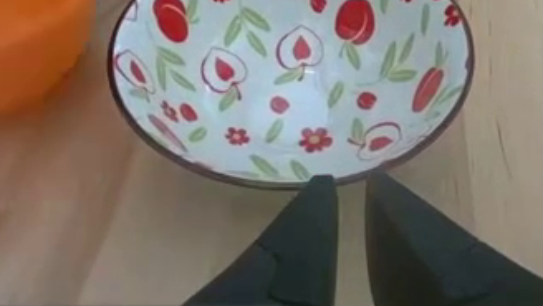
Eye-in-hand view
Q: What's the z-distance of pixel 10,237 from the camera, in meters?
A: 0.207 meters
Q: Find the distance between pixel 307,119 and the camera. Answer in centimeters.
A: 21.7 centimeters
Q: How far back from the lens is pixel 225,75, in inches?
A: 8.8 inches
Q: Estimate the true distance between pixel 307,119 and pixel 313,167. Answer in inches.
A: 1.0 inches
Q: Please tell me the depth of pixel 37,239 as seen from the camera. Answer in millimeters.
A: 205 millimeters
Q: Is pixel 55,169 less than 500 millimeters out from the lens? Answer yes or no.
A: yes
